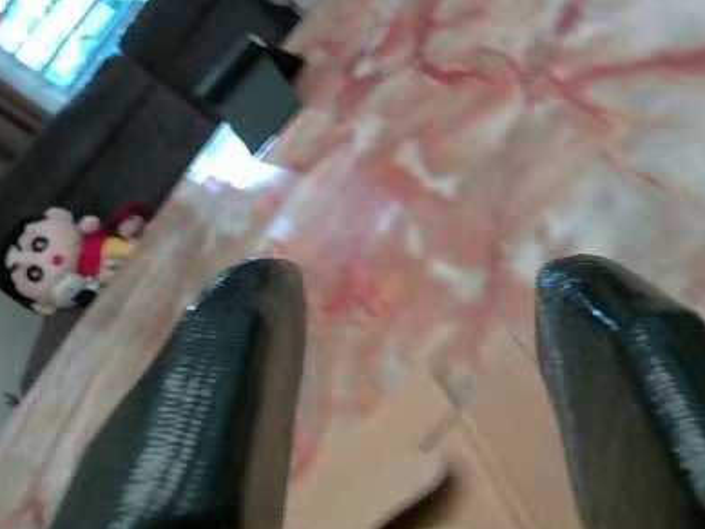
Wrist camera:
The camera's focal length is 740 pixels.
Given the surface at (325, 86) and the surface at (341, 466), return the one closer to the camera. Answer in a sentence.
Between the surface at (325, 86) and the surface at (341, 466), the one more in the foreground is the surface at (341, 466).
Given the surface at (66, 455) and the surface at (385, 522), return the one closer to the camera. Answer in a sentence.
Between the surface at (66, 455) and the surface at (385, 522), the one more in the foreground is the surface at (385, 522).
Given the surface at (252, 345) and the surface at (432, 29), return the one closer to the camera. Answer in a sentence.
Between the surface at (252, 345) and the surface at (432, 29), the one more in the foreground is the surface at (252, 345).
The surface at (319, 173) is how far from the camera? (in metres) Answer in a sentence.
The distance from the camera to the surface at (319, 173) is 0.463m.
Measure the surface at (341, 466) to the surface at (432, 29), straight line. (in metres) Answer in a sentence.
The segment joining the surface at (341, 466) and the surface at (432, 29) has a length of 0.295m.
Checking: how far is the surface at (319, 173) from the surface at (66, 455)? (in metres) Answer in a sentence.
The straight-line distance between the surface at (319, 173) and the surface at (66, 455) is 0.292m.
